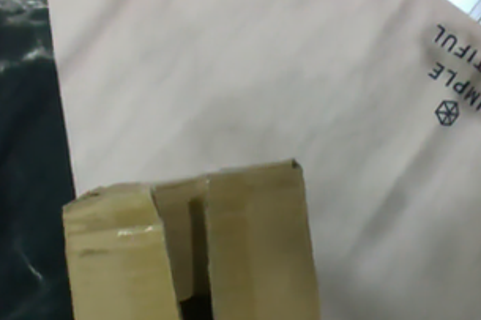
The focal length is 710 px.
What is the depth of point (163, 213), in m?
0.336
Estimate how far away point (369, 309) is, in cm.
47.7
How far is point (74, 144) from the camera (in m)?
0.471
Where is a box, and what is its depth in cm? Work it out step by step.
Location: (194, 282)
Edges: (73, 299), (314, 269)
Apparent size = √((314 - 73)² + (299 - 269)²) = 243 px
Physical size ≈ 11.3 cm
Depth = focal length × physical size / apparent size = 710 × 11.3 / 243 = 33.0 cm
